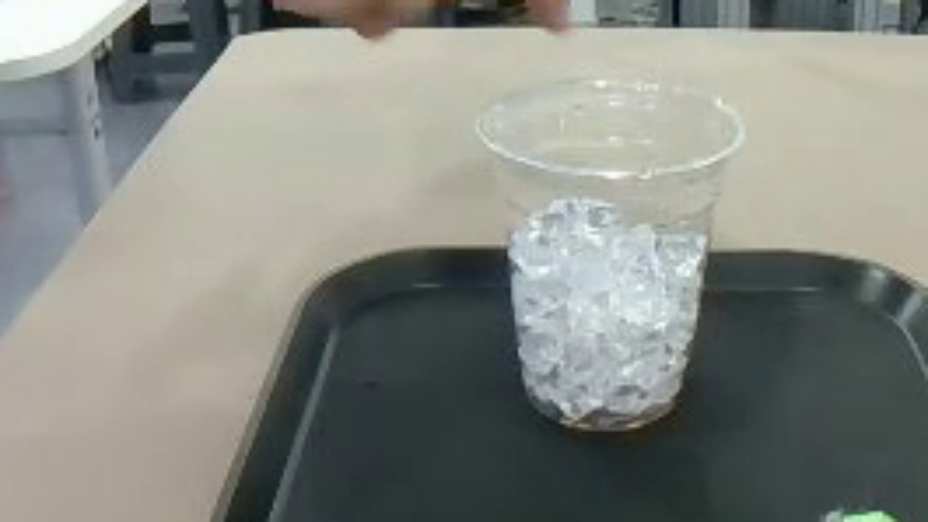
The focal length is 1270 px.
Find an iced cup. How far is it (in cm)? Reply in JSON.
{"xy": [632, 246], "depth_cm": 39.9}
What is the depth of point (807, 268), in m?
0.54
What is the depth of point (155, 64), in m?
3.47
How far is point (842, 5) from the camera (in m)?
2.69
